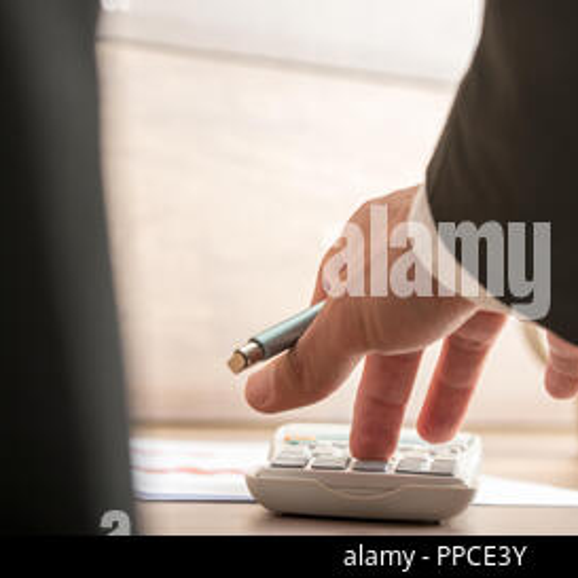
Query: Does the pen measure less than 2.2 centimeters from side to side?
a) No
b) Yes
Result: b
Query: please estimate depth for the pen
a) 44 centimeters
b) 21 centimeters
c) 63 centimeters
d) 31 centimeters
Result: c
